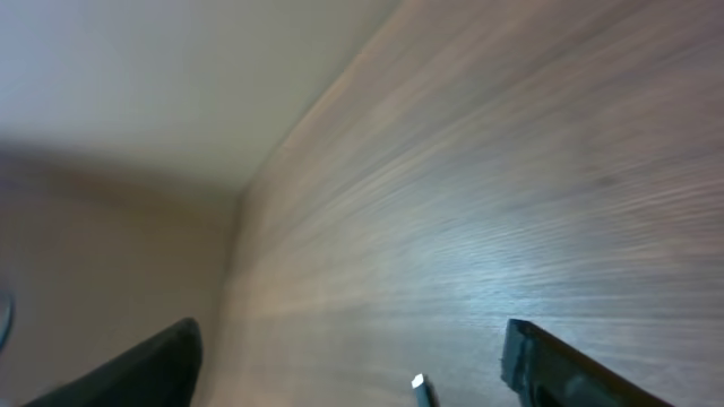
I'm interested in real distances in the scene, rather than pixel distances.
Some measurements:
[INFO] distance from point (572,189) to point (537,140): 0.046 metres
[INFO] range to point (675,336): 0.165 metres
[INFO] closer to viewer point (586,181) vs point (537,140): point (586,181)
